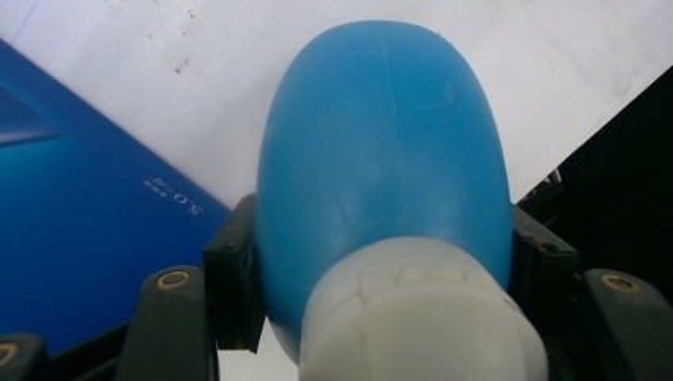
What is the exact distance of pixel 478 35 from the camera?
19.7 cm

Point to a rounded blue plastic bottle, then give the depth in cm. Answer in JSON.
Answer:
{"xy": [381, 150], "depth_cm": 7.9}

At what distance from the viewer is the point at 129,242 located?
15.9 centimetres

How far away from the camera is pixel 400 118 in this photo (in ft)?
0.268

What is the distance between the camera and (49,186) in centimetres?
15.0

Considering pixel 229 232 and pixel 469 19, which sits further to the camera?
pixel 469 19

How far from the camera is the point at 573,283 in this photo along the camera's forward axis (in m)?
0.075

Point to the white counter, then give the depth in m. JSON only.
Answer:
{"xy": [556, 54], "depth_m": 0.203}

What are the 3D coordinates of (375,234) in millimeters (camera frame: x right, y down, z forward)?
(8, 9, 75)

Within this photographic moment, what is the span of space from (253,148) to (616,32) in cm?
22.7

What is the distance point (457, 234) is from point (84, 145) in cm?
18.9

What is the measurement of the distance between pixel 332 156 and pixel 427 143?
23 mm

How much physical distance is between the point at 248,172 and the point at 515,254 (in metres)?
0.167

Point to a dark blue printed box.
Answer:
(72, 238)

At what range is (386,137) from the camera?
0.263 ft

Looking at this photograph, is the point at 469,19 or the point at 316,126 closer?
the point at 316,126

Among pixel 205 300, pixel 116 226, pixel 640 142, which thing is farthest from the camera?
pixel 640 142

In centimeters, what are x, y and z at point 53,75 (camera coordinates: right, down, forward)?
(-15.8, -6.5, 19.1)

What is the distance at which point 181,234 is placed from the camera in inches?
7.15

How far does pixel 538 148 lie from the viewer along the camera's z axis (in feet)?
0.733
